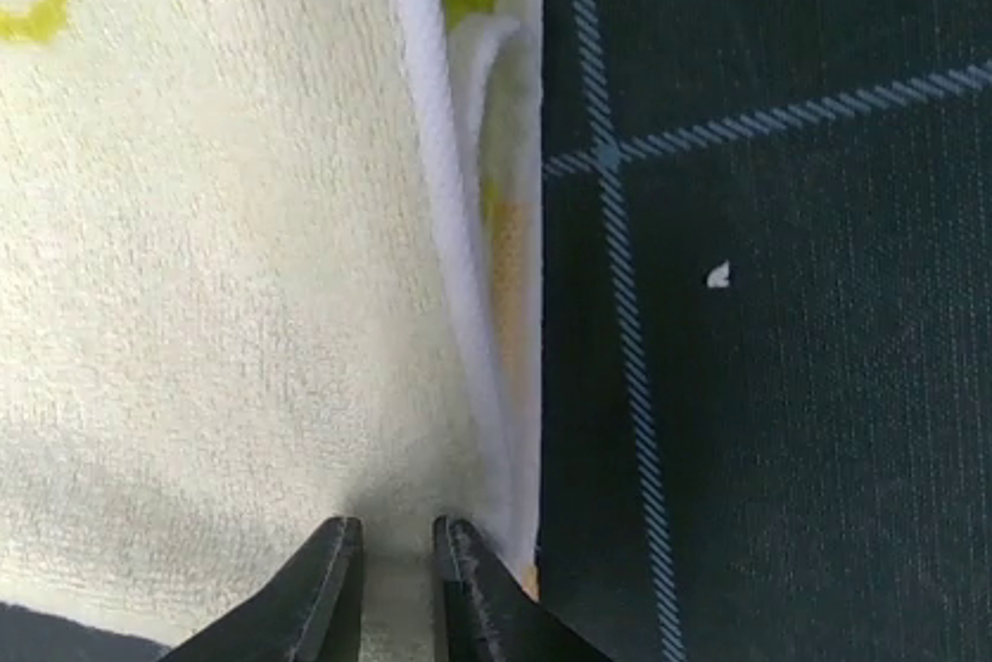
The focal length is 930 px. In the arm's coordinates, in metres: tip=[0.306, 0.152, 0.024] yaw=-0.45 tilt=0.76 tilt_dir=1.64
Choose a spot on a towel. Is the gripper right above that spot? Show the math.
Towel: at (93, 202)
Where the gripper would land: (394, 549)
Offset right in the image ≈ -0.050 m
Offset up in the image ≈ 0.053 m
Image right, in the arm's axes = (cos(yaw), sin(yaw)) = (cos(-0.45), sin(-0.45)) = (0.900, -0.435)
Image up, in the arm's axes = (-sin(yaw), cos(yaw)) = (0.435, 0.900)
Move = offset right * image right + offset up * image up = -0.050 * (0.900, -0.435) + 0.053 * (0.435, 0.900) = (-0.022, 0.069) m
New position = tip + move = (0.306, 0.152) + (-0.022, 0.069) = (0.284, 0.221) m
Distance to move = sqrt((-0.022)^2 + 0.069^2) = 0.072 m
Lined up (within 0.02 m)? 0.072 >= 0.02, so no
